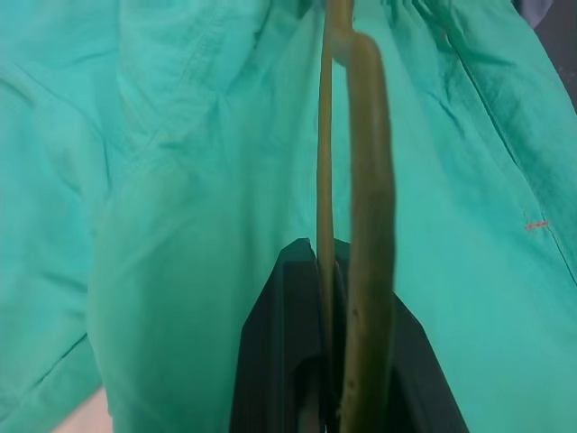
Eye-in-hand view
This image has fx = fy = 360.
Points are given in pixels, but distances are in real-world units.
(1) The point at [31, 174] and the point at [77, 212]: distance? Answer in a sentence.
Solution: Measured in 3D, the distance from the point at [31, 174] to the point at [77, 212] is 3.6 cm.
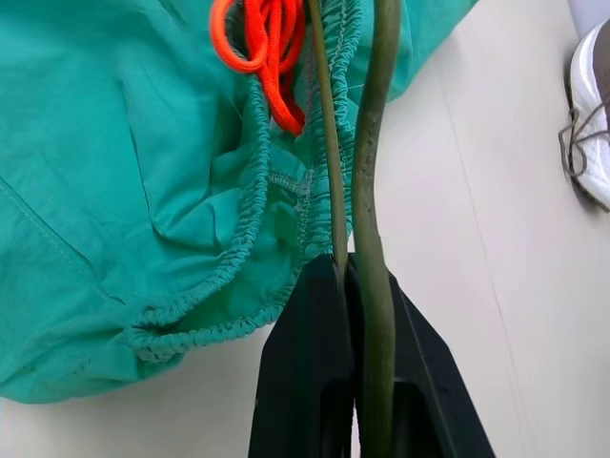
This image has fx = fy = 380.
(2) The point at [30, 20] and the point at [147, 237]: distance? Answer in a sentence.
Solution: Measured in 3D, the distance from the point at [30, 20] to the point at [147, 237] is 10.1 cm.
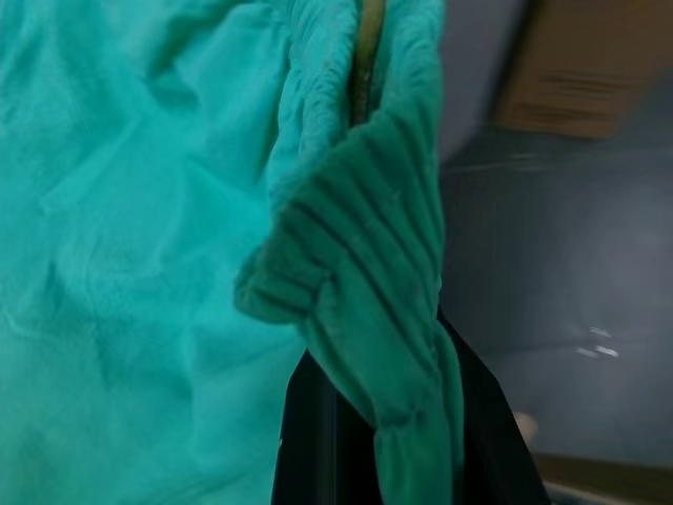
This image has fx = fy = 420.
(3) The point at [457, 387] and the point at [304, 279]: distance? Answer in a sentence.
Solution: Measured in 3D, the distance from the point at [457, 387] to the point at [304, 279] is 2.9 cm.
